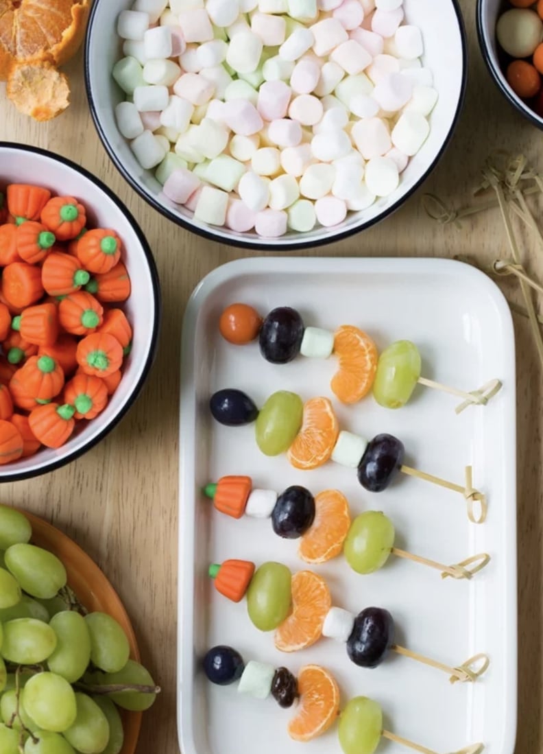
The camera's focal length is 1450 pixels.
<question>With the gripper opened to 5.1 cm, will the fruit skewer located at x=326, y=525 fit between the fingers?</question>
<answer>Yes.</answer>
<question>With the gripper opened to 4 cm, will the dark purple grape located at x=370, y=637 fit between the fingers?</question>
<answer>Yes.</answer>
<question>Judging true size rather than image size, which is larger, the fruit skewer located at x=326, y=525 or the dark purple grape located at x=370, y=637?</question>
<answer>The fruit skewer.</answer>
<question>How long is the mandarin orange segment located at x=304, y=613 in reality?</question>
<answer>Roughly 3.5 cm.</answer>
